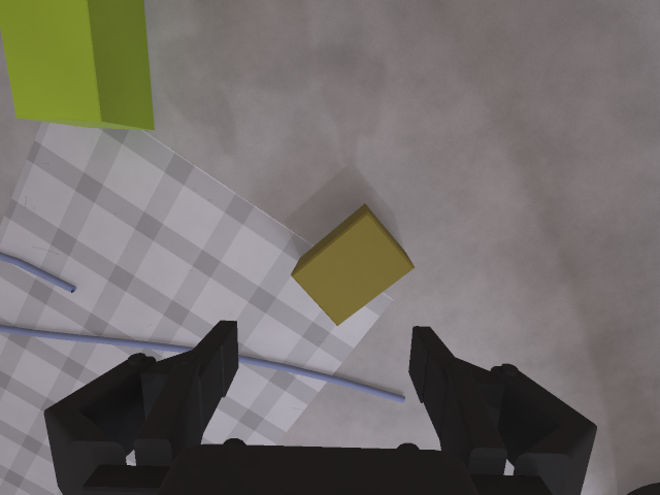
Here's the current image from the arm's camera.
> Sideways adjustment for the surface at x=549, y=80?
A) right: 0.14 meters
B) left: 0.14 meters
A) right: 0.14 meters
> Ignoring left-right and up-down, how far ahead of the fingers along the approach axis is the block at x=78, y=62?
A) 0.16 meters
B) 0.07 meters
B) 0.07 meters
> how far do I still have to push forward to be even with the block at x=352, y=265
A) 0.04 meters
B) 0.08 meters
B) 0.08 meters
> Can you tell which is nearer the fingertips, the surface at x=463, y=105 or the surface at x=122, y=36?
A) the surface at x=122, y=36
B) the surface at x=463, y=105
B) the surface at x=463, y=105
> Does the hand have to go higher or lower in its camera image to point at the block at x=352, y=265?
A) up
B) down
A) up
> find the forward offset of the surface at x=549, y=80 from the fingertips along the tool axis
A) 0.23 meters
B) 0.11 meters
C) 0.05 meters
D) 0.46 meters
B) 0.11 meters
> In tool terms, how much left/right and up/down until the tool tip points at the block at x=78, y=62?
A) left: 0.13 meters / down: 0.13 meters
B) right: 0.13 meters / down: 0.13 meters
C) right: 0.13 meters / up: 0.13 meters
D) left: 0.13 meters / up: 0.13 meters
D) left: 0.13 meters / up: 0.13 meters
> Which way in the onboard image, up or down, gets the tool pointing at the surface at x=549, y=80?
A) up
B) down
A) up
